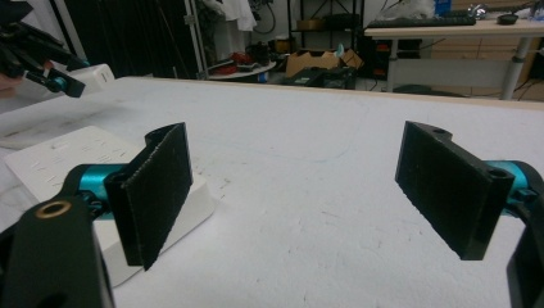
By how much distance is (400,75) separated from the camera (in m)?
1.693

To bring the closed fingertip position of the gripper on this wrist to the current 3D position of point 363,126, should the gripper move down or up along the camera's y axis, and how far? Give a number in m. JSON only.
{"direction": "up", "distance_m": 0.038}

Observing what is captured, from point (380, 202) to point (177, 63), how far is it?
1732 mm

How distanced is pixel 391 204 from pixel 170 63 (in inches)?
64.89

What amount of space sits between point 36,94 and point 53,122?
4.867 feet

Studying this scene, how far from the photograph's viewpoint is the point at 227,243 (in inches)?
7.49

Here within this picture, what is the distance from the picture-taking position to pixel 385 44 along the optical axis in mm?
2490

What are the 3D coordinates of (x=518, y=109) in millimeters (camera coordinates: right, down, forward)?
(299, -53, 335)

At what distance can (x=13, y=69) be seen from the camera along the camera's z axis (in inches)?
12.47

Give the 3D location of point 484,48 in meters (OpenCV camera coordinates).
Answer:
(1.367, -0.678, 1.780)

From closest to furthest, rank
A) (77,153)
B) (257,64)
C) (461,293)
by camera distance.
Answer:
(461,293)
(77,153)
(257,64)

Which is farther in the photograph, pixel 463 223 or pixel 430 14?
pixel 430 14

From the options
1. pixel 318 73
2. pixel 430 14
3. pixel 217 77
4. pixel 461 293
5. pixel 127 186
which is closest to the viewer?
pixel 127 186

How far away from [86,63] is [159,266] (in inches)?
14.04

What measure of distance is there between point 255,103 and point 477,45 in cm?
202.6

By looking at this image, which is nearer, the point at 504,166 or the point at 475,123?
the point at 504,166

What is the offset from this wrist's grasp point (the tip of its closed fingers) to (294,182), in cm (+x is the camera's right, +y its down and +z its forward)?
(1.1, 1.9, 13.1)

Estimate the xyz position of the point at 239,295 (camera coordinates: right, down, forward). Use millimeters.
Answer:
(-18, 80, 156)

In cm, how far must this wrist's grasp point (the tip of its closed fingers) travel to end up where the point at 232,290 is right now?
9.1

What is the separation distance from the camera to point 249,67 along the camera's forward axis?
303.3cm

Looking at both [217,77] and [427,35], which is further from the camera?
[217,77]

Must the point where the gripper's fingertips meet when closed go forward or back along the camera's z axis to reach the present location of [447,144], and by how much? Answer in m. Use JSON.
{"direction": "back", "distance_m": 0.026}

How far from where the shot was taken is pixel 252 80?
120.87 inches

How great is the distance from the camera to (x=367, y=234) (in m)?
0.187

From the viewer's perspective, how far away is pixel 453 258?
166 mm

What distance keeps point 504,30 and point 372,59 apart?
163.0cm

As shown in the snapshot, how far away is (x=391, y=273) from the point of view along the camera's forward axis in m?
0.160
